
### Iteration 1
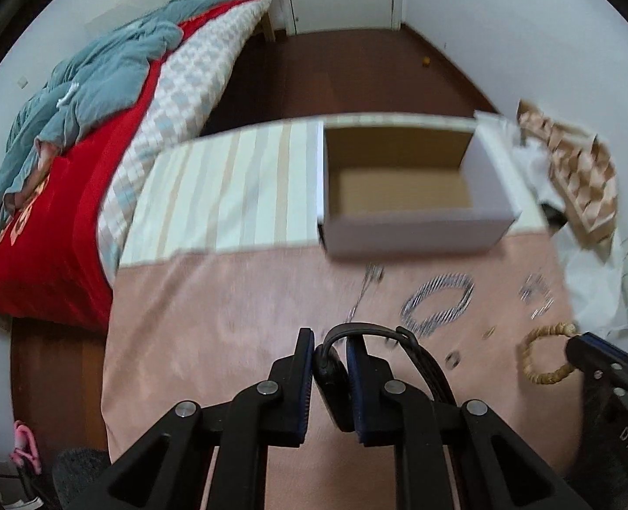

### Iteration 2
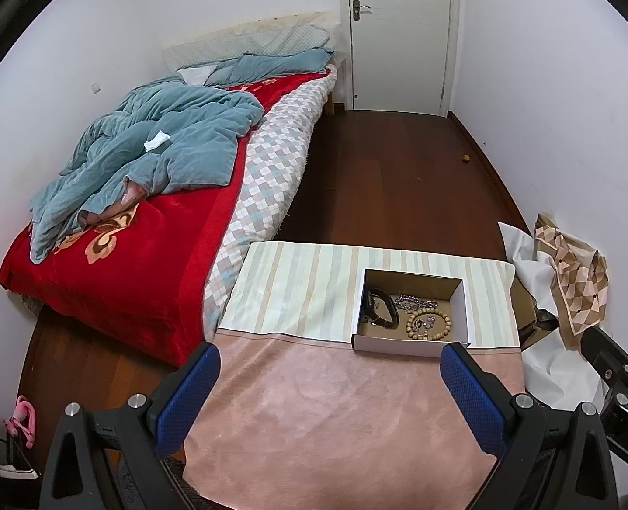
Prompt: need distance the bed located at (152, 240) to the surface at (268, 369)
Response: 0.393 m

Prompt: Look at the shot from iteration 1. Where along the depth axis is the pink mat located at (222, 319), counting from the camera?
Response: 0.245 m

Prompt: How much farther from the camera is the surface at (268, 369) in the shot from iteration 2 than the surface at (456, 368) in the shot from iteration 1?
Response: 0.201 m

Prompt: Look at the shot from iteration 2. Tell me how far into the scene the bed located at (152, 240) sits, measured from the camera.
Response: 0.536 m

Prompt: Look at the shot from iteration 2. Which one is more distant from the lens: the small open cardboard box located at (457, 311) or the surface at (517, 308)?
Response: the surface at (517, 308)

